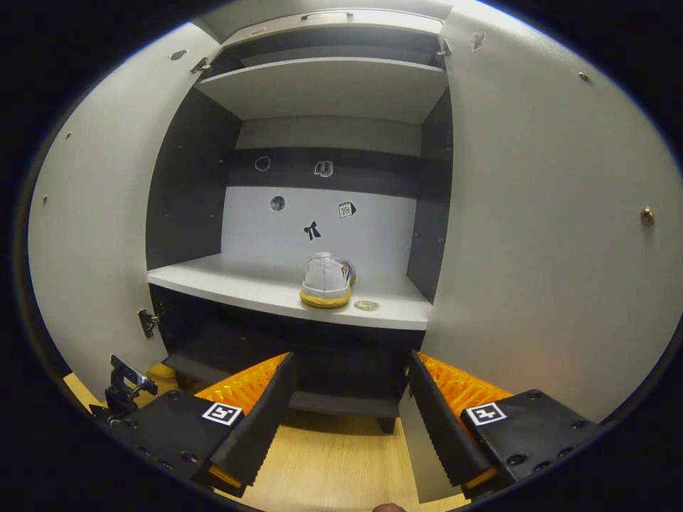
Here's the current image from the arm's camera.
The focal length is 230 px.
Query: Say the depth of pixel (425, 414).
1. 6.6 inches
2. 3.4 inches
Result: 2
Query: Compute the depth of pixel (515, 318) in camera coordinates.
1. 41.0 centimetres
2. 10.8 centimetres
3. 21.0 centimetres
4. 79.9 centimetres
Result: 2
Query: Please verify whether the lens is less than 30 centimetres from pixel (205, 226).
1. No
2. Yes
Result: 1
